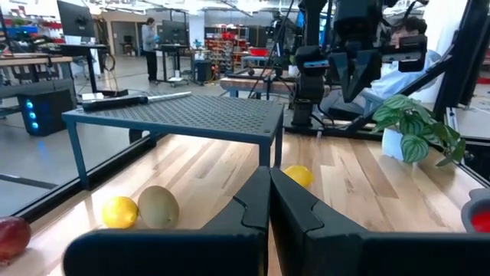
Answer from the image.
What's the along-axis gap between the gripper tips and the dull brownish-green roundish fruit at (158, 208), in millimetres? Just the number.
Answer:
216
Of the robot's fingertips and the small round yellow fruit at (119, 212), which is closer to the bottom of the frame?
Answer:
the small round yellow fruit at (119, 212)
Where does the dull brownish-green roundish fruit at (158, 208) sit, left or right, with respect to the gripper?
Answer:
left
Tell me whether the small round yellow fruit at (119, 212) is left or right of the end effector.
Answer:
left
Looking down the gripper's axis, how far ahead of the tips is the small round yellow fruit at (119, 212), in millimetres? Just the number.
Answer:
205
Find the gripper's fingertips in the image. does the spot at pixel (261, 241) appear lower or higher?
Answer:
lower
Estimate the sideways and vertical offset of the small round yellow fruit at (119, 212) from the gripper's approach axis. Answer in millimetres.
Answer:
left: 198, down: 168
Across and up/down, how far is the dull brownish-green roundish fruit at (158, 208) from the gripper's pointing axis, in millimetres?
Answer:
left: 143, down: 168
